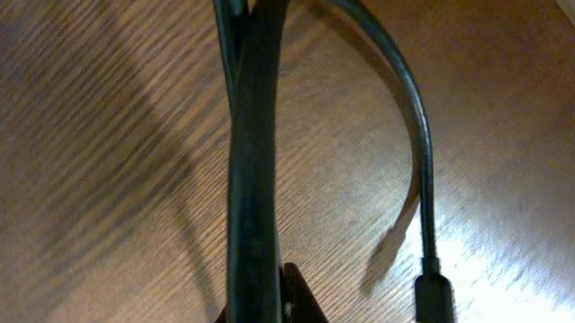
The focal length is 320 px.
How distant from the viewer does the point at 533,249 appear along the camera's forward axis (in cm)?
16.5

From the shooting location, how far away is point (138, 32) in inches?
5.20

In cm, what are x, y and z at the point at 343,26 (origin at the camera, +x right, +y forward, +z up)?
(2.4, 14.1, 5.8)

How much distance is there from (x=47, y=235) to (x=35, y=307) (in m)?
0.036

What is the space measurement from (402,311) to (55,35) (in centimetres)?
20.2

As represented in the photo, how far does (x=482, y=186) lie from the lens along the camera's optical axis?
0.158 metres

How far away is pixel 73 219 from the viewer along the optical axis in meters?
0.140

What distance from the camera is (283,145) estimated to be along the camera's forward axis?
0.145 m

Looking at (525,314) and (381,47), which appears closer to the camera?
(381,47)

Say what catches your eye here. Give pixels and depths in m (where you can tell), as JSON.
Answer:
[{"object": "bench", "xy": [79, 185], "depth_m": 0.138}, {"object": "blurred black cord", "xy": [254, 157]}, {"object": "thinner strand", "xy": [420, 113]}]

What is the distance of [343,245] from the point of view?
0.508ft

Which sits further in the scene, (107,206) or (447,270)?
(447,270)

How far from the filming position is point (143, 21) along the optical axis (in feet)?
0.433

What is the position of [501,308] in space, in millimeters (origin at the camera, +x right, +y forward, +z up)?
(110, 168, -76)

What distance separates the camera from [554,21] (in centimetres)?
15.0

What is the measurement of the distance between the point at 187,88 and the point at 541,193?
17.6cm

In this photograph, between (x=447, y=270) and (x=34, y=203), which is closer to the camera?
(x=34, y=203)

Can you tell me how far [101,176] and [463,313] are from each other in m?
0.188
